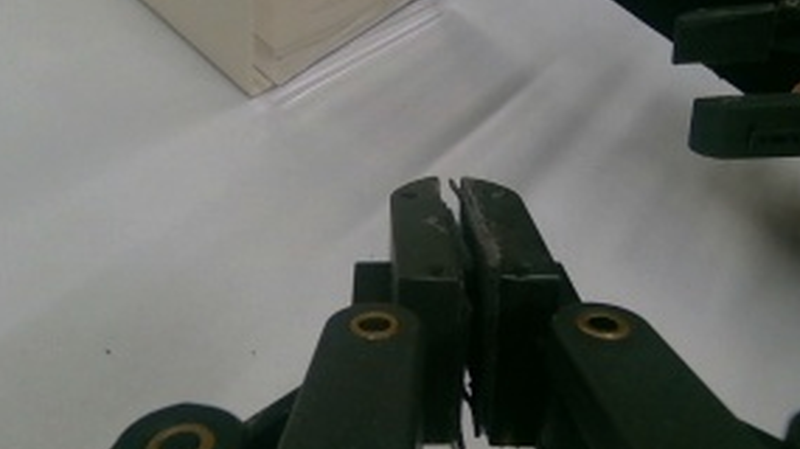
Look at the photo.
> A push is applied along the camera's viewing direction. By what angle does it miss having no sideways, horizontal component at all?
42°
